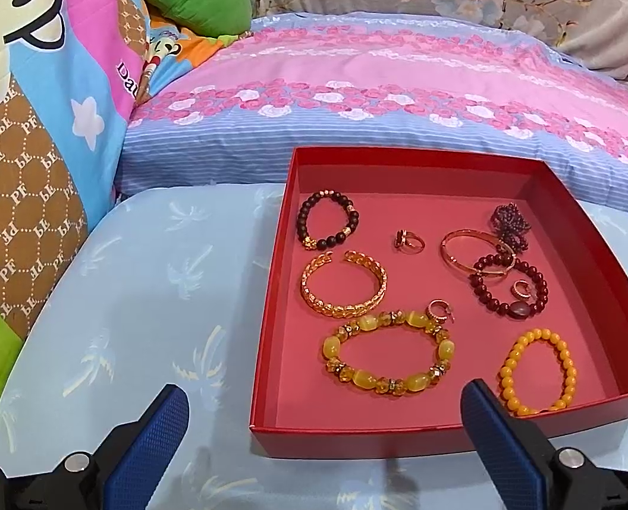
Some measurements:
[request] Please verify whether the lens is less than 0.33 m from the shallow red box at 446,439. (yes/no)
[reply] yes
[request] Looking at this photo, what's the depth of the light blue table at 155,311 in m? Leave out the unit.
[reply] 0.246
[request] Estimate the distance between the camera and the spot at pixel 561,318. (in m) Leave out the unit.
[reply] 0.222
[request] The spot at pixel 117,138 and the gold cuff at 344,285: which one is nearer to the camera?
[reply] gold cuff at 344,285
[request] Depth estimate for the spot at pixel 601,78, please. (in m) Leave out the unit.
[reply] 0.748
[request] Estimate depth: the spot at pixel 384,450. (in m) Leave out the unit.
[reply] 0.152
